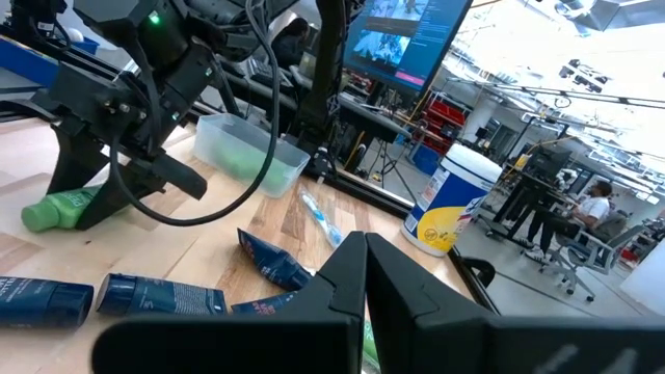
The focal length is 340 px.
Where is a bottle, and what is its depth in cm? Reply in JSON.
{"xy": [56, 212], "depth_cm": 29.9}
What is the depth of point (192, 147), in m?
0.599
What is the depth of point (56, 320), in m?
0.223
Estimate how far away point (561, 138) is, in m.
4.868
